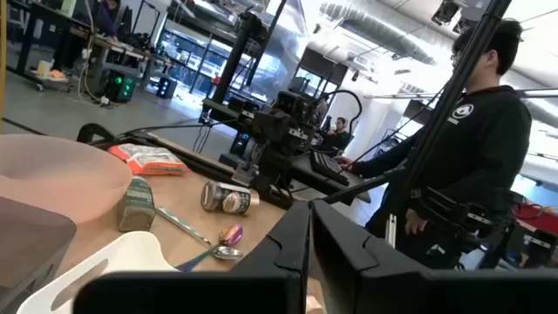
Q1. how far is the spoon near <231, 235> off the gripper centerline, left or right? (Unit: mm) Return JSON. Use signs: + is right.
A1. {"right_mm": -97}

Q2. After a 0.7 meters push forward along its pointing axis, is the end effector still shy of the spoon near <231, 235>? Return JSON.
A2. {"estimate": false}

